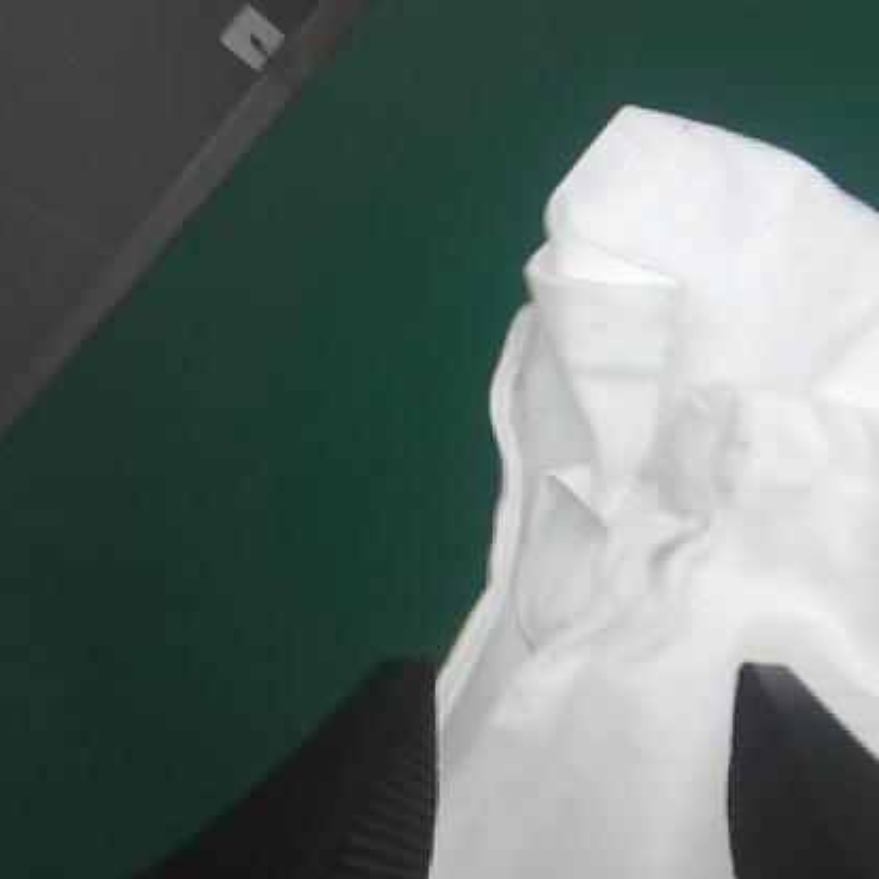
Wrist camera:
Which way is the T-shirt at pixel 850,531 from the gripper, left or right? Right
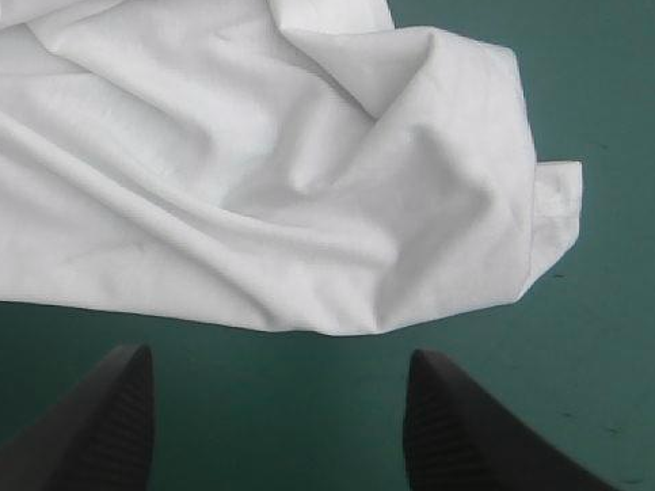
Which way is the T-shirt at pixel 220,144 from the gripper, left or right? Left
